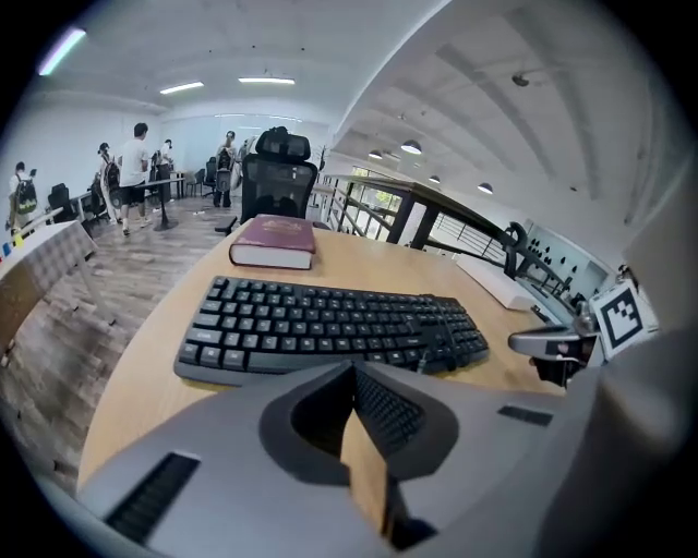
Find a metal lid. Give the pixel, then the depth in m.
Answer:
Metal lid not found.
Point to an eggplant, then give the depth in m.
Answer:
Can't see any eggplant.
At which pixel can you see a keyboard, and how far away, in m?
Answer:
(328, 327), 0.18 m
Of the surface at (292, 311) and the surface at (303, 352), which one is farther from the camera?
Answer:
surface at (292, 311)
